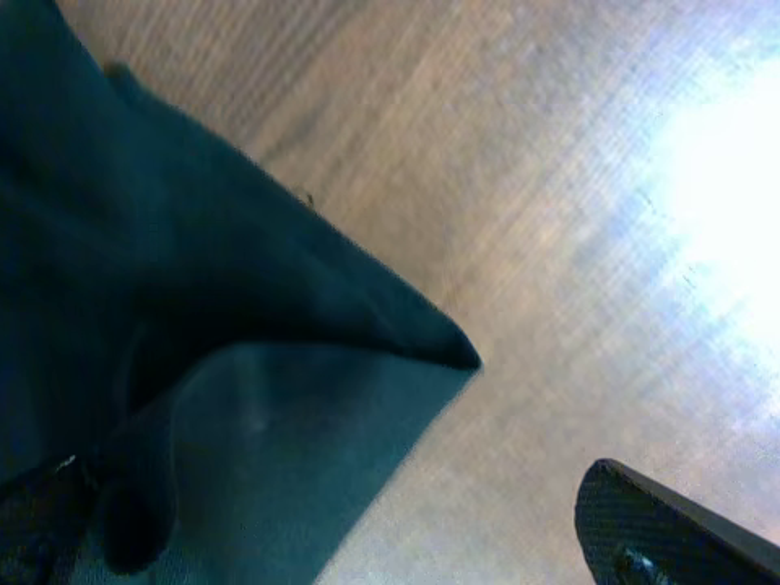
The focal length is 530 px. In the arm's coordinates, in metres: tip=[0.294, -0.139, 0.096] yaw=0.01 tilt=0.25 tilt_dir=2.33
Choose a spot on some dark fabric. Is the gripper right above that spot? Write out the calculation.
Dark fabric: pixel (80, 275)
Going straight down, the gripper lands at: (383, 318)
Error right in the picture ~ -0.122 m
Error up in the picture ~ 0.012 m
Picture right, in the arm's axes = (cos(yaw), sin(yaw)) = (cos(0.01), sin(0.01)) = (1.000, 0.010)
Picture up, in the arm's axes = (-sin(yaw), cos(yaw)) = (-0.010, 1.000)
Move = error right * picture right + error up * picture up = -0.122 * (1.000, 0.010) + 0.012 * (-0.010, 1.000) = (-0.122, 0.011) m
New position = tip + move = (0.294, -0.139) + (-0.122, 0.011) = (0.172, -0.128) m
Length of the move = sqrt((-0.122)**2 + 0.011**2) = 0.122 m
Lined up (within 0.02 m)? 0.122 >= 0.02, so no
